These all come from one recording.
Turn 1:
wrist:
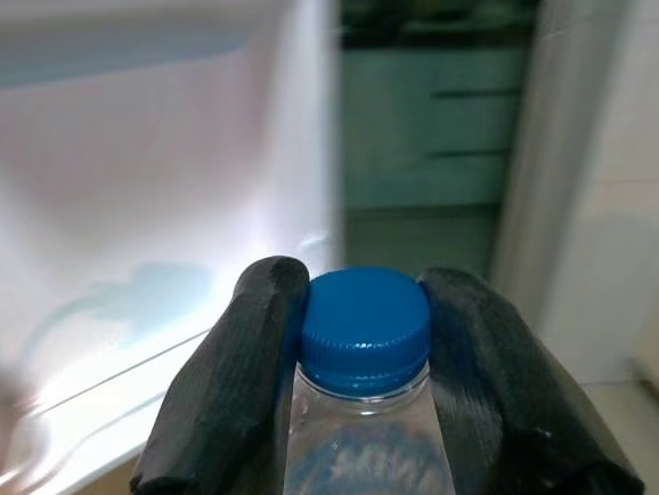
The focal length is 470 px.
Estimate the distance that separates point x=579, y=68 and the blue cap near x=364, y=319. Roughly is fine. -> Looks like 92 cm.
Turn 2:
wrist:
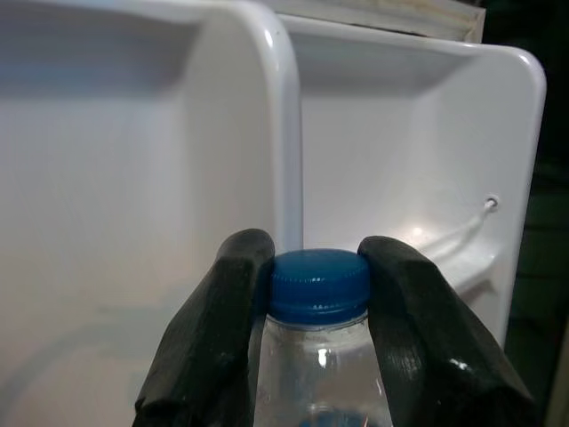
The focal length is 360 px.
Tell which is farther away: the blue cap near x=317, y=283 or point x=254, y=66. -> My answer is point x=254, y=66.
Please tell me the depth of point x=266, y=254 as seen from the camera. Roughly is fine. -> Roughly 9 cm from the viewpoint.
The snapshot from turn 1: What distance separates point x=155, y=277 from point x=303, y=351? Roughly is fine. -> Around 25 cm, point to point.
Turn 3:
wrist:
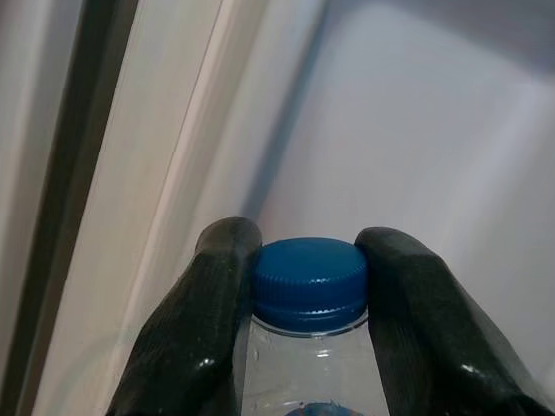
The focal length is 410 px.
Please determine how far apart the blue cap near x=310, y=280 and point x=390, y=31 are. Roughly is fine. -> It comes to 11 cm.
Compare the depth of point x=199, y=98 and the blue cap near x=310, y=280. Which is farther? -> Point x=199, y=98, it's more distant.
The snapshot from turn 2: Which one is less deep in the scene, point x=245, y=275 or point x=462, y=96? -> Point x=245, y=275 sits closer.
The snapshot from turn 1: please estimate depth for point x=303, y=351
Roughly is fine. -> That's 9 cm.
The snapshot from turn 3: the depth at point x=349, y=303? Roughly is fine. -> Maybe 8 cm.
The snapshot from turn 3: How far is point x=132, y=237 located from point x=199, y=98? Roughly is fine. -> That's roughly 6 cm.
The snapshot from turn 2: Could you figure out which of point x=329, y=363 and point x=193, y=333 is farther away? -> Point x=329, y=363 is the farther one.
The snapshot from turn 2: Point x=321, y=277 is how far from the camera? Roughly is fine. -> Around 9 cm.
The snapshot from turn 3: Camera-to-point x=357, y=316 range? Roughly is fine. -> Roughly 9 cm.
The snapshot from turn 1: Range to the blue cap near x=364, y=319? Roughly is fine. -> The camera is 9 cm from the blue cap near x=364, y=319.
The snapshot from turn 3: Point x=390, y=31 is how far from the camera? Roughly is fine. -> Depth: 15 cm.
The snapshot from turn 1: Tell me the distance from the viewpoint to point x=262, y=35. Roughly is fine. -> Approximately 28 cm.
